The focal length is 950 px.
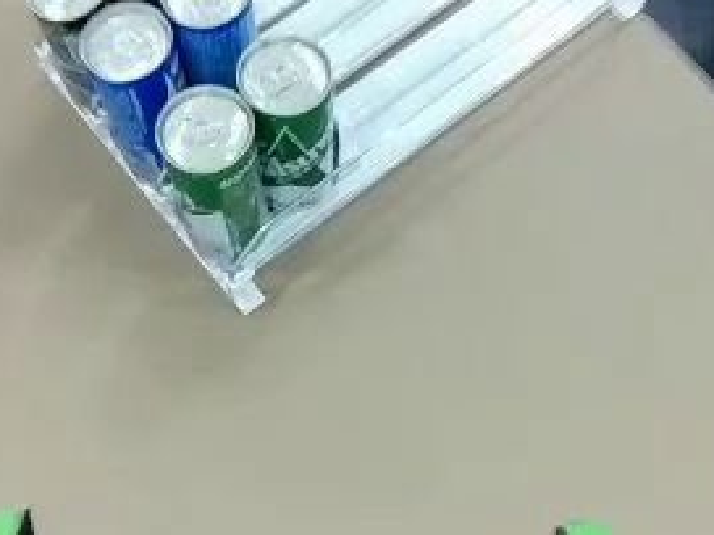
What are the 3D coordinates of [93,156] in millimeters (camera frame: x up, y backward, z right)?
(78, -633, -182)

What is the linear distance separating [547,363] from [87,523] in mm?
304

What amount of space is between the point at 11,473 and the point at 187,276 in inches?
6.72

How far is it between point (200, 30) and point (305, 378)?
222mm

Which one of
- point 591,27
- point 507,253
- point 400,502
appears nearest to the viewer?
point 400,502

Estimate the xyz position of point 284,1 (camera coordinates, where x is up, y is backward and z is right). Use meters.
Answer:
(0.195, -0.670, -0.051)

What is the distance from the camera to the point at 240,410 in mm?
576

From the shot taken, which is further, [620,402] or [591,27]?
[591,27]

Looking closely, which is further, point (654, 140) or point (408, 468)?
point (654, 140)

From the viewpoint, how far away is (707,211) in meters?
0.626

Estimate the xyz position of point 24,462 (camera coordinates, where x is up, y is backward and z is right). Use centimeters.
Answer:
(-12.4, -56.1, -20.8)

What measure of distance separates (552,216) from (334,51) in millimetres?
191

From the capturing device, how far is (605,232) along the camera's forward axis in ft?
2.030

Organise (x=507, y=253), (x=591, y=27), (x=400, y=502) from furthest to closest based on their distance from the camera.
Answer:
(x=591, y=27), (x=507, y=253), (x=400, y=502)

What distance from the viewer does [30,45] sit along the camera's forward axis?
2.175 ft

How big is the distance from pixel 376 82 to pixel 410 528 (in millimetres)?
300

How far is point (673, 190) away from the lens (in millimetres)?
630

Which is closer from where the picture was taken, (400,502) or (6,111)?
(400,502)

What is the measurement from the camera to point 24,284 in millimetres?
600

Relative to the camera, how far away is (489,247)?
2.010ft

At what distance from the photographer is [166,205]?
610 millimetres

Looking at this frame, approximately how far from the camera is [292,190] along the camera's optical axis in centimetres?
58.0

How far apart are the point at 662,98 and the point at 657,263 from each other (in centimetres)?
12.8
